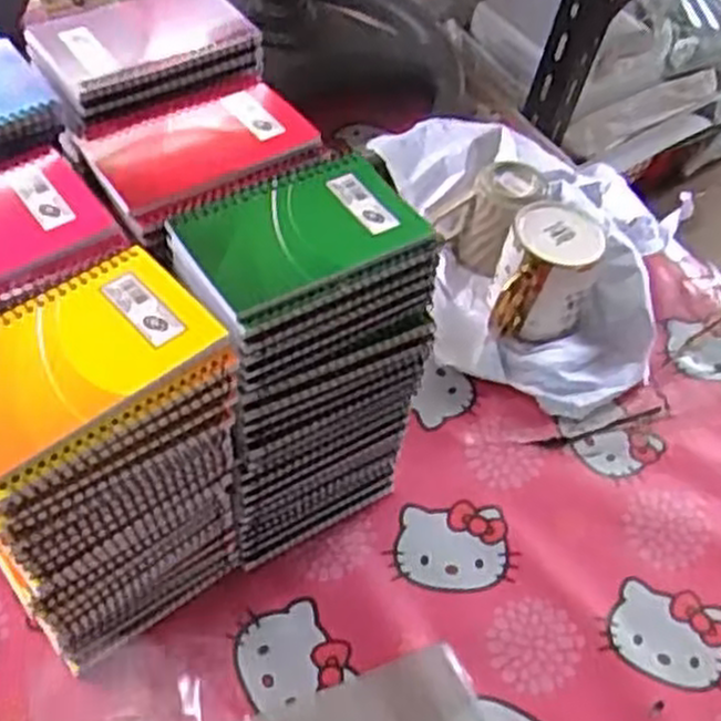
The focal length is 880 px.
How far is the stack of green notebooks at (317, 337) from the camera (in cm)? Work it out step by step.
Endpoints: (281, 175), (359, 511)
Physical span: about 22.9 cm
Apparent span = sqrt((359 - 281)^2 + (511 - 175)^2) = 345 px
Distance = focal length * physical span / apparent span = 880 * 22.9 / 345 = 58.4 cm
